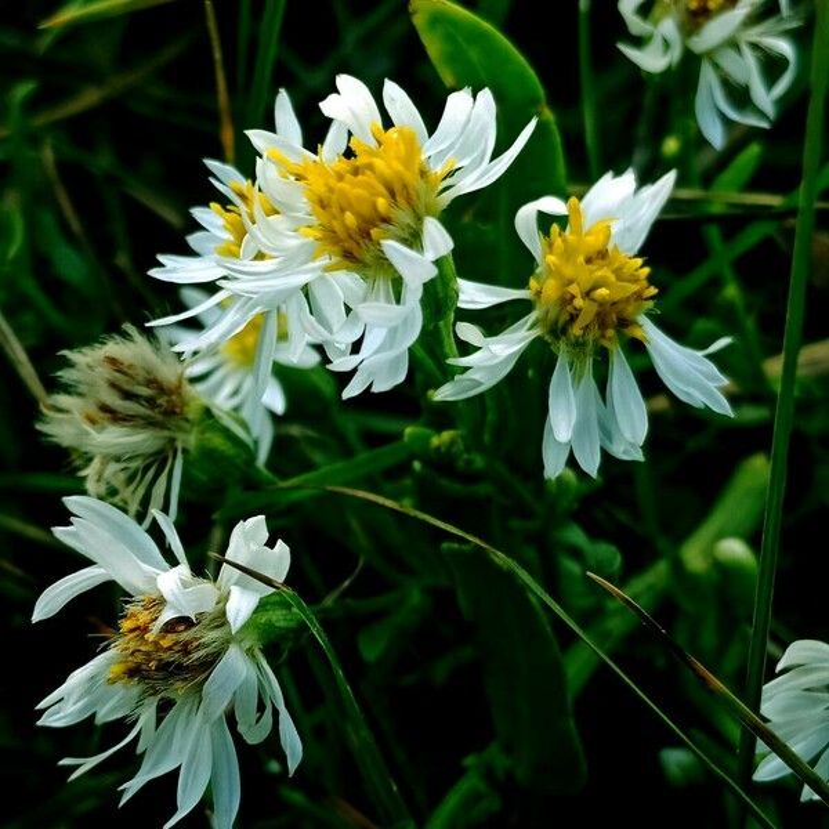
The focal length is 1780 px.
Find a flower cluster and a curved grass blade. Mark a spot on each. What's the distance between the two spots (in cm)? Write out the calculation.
Flower cluster: at (336, 232), depth: about 16.5 cm
Curved grass blade: at (560, 615), depth: about 15.5 cm
Offset across the image: about 4.0 cm
Depth offset = 16.5 - 15.5 = 1.0 cm
Straight-line distance = sqrt(offset across the image^2 + depth offset^2) = sqrt(4.0^2 + 1.0^2) = 4.1 cm
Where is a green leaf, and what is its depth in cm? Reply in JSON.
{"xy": [520, 674], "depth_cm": 17.9}
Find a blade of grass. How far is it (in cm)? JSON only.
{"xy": [351, 705], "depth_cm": 16.2}
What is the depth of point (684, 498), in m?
0.229
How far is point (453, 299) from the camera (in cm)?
16.6
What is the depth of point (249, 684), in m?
0.160
